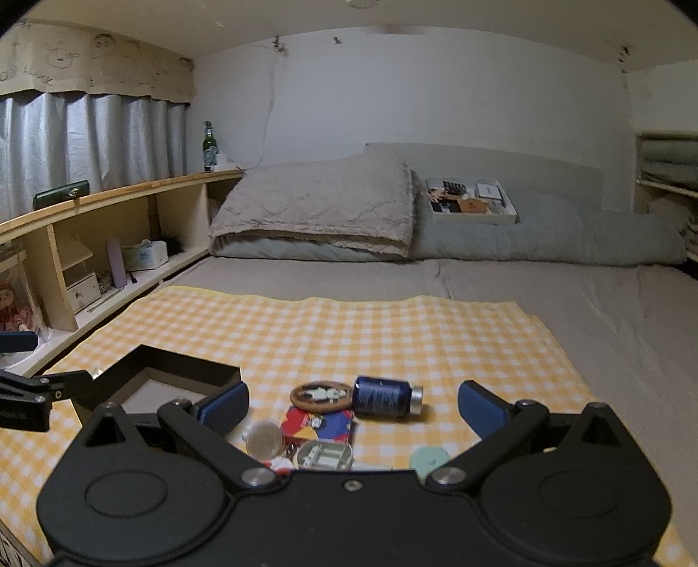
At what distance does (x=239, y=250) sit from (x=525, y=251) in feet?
3.521

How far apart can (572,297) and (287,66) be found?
5.040 ft

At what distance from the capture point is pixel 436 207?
1.155 meters

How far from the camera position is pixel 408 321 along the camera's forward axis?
0.674 m

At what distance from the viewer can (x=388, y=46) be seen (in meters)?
1.149

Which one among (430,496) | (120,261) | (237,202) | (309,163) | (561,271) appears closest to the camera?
(430,496)

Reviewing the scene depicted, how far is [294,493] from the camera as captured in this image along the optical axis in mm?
51

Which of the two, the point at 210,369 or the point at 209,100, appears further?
the point at 209,100

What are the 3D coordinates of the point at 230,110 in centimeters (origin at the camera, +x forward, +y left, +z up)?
(132.1, 63.0, 96.8)

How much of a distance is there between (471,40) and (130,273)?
5.769 feet

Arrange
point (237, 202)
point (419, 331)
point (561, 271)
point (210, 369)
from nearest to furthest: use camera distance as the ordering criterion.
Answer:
point (210, 369), point (419, 331), point (561, 271), point (237, 202)

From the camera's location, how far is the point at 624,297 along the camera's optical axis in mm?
781

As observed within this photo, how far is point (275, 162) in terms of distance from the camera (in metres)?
1.412

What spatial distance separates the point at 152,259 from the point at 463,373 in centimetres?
103.2

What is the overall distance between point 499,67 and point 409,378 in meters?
1.513

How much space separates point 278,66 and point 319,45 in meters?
0.228

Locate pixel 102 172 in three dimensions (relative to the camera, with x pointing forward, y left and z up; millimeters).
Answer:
(883, 980, 505)

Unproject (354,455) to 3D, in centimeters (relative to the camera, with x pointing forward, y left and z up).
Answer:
(35.9, 0.2, -18.2)

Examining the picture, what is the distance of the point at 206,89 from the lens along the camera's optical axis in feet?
4.184

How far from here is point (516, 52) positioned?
1.073 metres

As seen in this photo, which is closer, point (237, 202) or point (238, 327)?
point (238, 327)

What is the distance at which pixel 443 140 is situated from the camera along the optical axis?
130.5 centimetres

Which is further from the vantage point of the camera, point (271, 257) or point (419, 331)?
point (271, 257)
